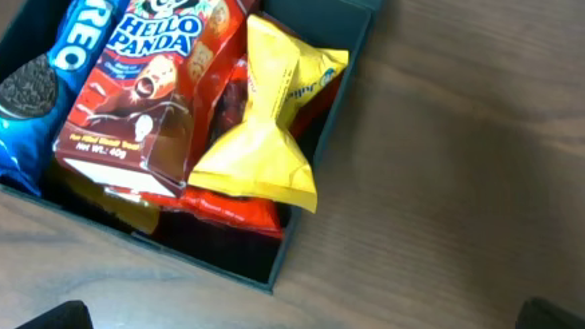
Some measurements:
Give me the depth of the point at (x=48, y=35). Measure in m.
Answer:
0.270
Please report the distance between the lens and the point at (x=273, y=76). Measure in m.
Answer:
0.230
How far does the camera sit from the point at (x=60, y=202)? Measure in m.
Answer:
0.258
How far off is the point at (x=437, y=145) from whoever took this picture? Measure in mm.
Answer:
333
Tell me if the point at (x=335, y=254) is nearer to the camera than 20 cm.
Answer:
No.
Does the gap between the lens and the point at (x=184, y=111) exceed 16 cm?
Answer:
Yes.
